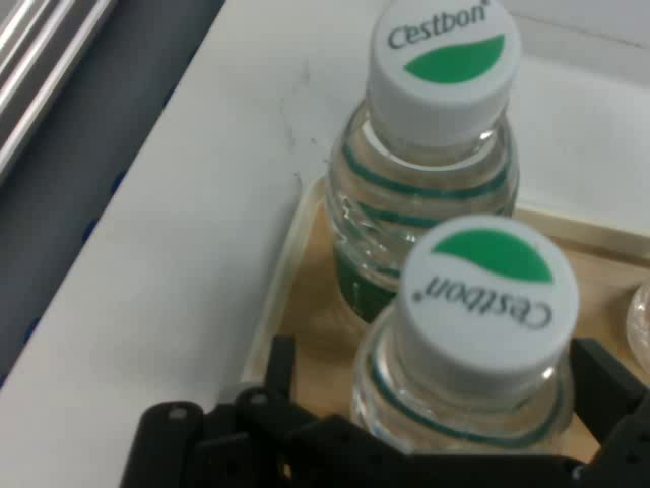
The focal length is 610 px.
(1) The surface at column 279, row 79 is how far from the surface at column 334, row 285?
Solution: 5.0 in
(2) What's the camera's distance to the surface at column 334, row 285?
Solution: 12.0 in
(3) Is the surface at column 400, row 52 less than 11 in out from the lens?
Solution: yes
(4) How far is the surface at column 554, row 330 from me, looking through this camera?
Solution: 4.3 in
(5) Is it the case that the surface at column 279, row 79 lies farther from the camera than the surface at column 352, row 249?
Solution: yes
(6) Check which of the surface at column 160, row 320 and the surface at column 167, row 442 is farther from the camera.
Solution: the surface at column 160, row 320
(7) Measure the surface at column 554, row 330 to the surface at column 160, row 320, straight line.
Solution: 9.2 in
